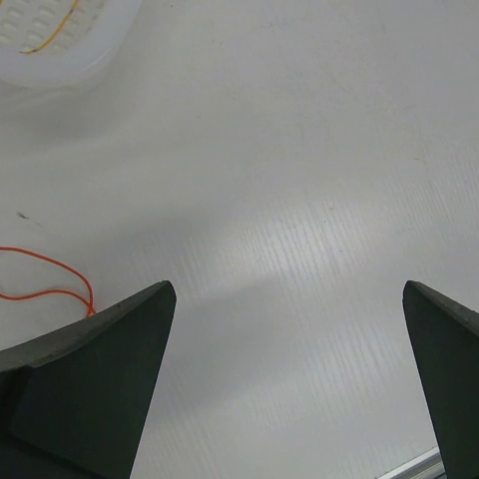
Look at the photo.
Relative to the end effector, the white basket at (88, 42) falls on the left.
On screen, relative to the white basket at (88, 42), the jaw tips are lower.
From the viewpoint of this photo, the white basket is 170 millimeters away.
